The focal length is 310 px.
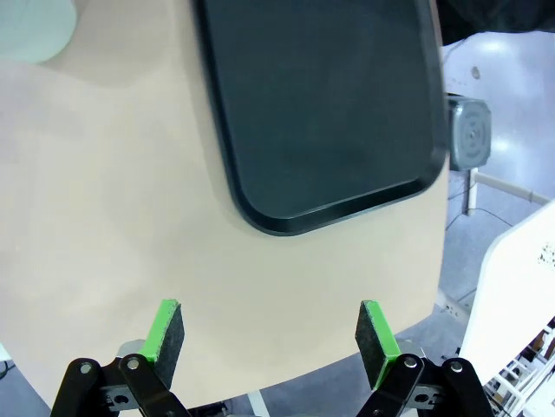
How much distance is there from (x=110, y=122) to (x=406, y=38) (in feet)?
1.016

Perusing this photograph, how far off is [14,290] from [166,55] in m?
0.279

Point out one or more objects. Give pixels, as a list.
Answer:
- green tumbler (35, 29)

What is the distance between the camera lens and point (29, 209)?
222 mm

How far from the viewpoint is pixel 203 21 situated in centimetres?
22.0

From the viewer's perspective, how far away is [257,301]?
331 millimetres

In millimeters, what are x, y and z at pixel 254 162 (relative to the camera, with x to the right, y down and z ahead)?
(-21, -47, 277)

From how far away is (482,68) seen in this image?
1360 millimetres

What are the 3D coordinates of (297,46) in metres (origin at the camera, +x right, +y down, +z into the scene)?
(0.018, -0.153, 0.256)

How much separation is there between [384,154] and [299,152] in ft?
0.328

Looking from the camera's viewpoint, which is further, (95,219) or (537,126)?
(537,126)

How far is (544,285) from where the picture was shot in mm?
668

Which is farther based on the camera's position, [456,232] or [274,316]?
[456,232]

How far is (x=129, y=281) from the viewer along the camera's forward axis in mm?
276

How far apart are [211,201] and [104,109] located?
0.126 m

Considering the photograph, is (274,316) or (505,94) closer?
(274,316)

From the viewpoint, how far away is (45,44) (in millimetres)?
184

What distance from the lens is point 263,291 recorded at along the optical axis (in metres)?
0.329
